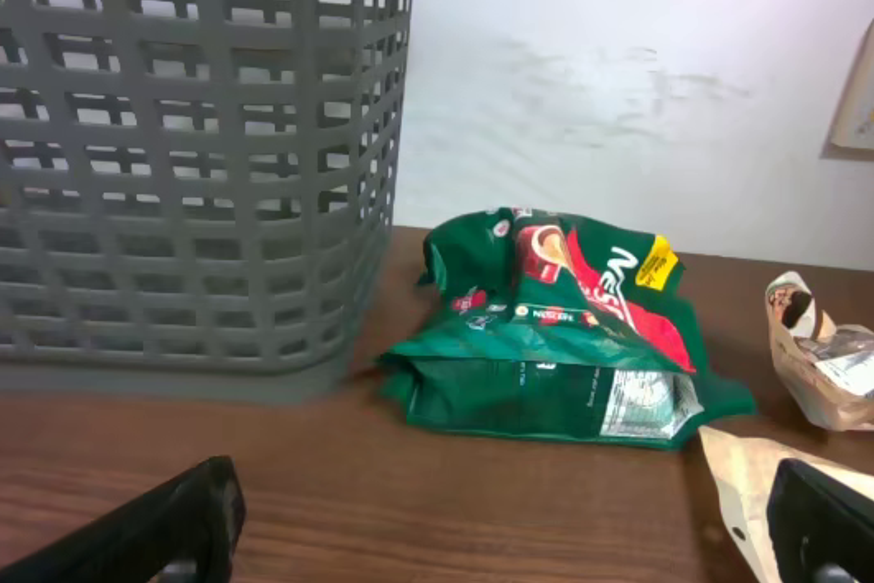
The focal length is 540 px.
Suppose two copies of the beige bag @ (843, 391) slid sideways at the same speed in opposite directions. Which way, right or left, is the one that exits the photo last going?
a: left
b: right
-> a: left
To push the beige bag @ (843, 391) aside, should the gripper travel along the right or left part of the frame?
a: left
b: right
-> b: right
